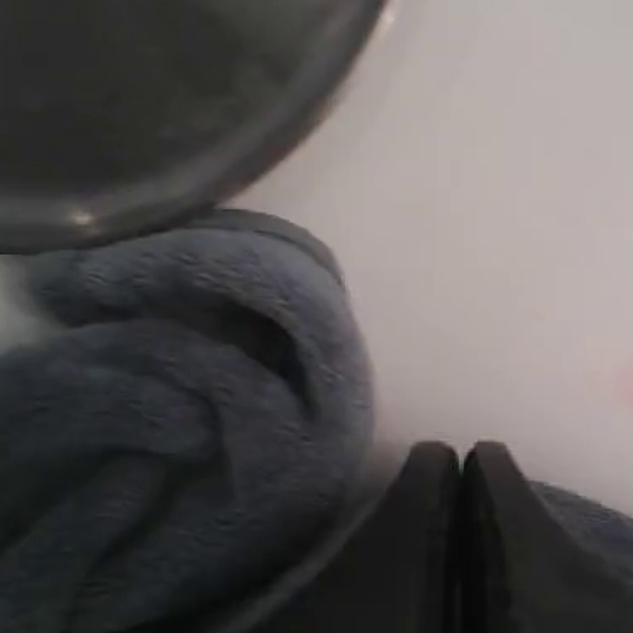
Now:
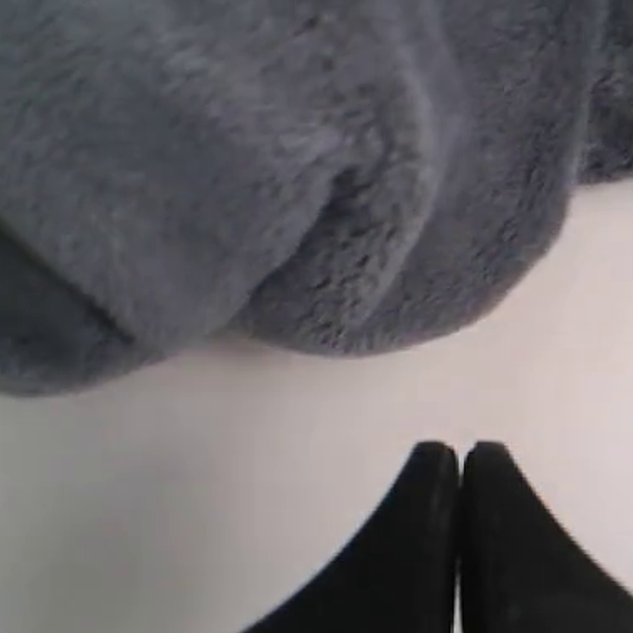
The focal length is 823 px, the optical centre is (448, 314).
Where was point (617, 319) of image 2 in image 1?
out of view
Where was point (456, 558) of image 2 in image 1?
on the gripper
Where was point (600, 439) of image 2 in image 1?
out of view
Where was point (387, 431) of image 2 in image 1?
out of view
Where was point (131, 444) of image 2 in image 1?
out of view
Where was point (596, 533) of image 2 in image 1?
out of view
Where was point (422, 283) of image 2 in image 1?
out of view
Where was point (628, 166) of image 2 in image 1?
out of view
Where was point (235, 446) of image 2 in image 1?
out of view
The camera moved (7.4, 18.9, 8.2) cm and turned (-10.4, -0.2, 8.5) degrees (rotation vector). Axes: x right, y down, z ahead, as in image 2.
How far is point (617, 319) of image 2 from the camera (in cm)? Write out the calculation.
Same point in image 1: out of view, so can't triangulate
Depth by eye ≈ 21.2 cm
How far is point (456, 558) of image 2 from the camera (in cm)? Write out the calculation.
Same point in image 1: it moves with the camera, so can't triangulate
Depth by eye ≈ 9.9 cm
